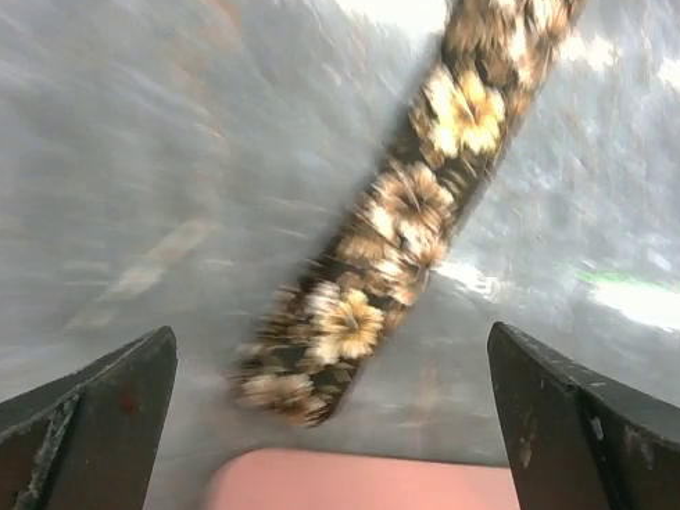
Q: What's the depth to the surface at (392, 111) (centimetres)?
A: Close to 22.6 centimetres.
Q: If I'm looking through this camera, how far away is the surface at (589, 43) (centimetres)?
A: I'd estimate 23.0 centimetres.
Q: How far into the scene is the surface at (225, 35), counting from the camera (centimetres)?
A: Around 21.3 centimetres.
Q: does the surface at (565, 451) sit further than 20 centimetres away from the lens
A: no
